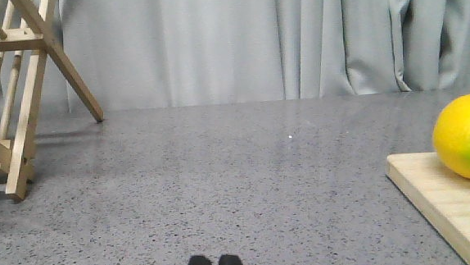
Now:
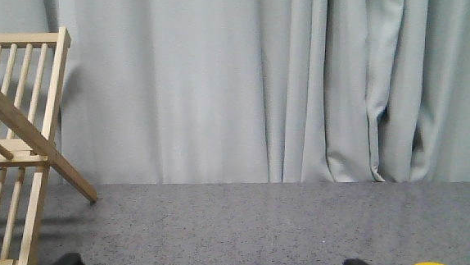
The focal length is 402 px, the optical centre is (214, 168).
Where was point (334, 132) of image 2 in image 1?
[353, 37]
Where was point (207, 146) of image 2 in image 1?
[217, 62]
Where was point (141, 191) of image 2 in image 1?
[149, 112]
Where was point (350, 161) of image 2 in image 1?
[372, 69]
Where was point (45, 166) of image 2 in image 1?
[41, 49]
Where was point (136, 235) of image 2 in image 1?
[144, 139]
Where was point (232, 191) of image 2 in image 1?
[246, 107]
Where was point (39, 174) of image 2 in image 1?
[35, 56]
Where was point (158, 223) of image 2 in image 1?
[168, 131]
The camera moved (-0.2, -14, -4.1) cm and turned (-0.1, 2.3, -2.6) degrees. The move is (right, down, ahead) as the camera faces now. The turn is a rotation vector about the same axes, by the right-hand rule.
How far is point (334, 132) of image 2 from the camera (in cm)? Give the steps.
Match in image 1: (353, 37)
Lens distortion: small
Without the rotation = (353, 37) rotated by (0.1, -2.3, 2.6) degrees = (341, 44)
Disparity in y = 44 − 132 = -88 px
Pixels from centre = 44 − 168 = -124 px
Depth = (focal length × move down − pixels from centre × move ahead) / disparity = (402 × (-14) − (-124) × (-4.1)) / (-88) = (-5628 − 508.4) / (-88) = -6136.4 / (-88) = 69.7 cm
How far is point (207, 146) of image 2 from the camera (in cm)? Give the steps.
Match in image 1: (217, 62)
Lens distortion: small
Without the rotation = (217, 62) rotated by (0.1, -2.3, 2.6) degrees = (206, 61)
Disparity in y = 61 − 146 = -85 px
Pixels from centre = 61 − 168 = -107 px
Depth = (focal length × move down − pixels from centre × move ahead) / disparity = (402 × (-14) − (-107) × (-4.1)) / (-85) = (-5628 − 438.7) / (-85) = -6066.7 / (-85) = 71.4 cm
